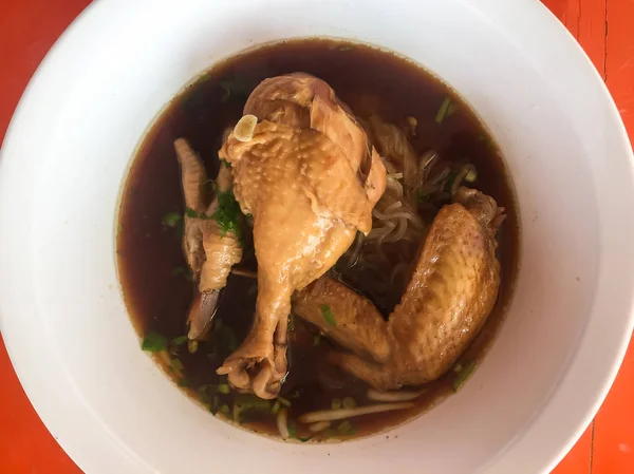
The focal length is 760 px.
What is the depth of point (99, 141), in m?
0.28
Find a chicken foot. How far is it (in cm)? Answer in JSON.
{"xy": [204, 238], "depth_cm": 27.4}
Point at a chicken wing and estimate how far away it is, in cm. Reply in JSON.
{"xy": [424, 302], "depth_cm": 26.2}
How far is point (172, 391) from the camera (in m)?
0.29
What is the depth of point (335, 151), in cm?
24.6
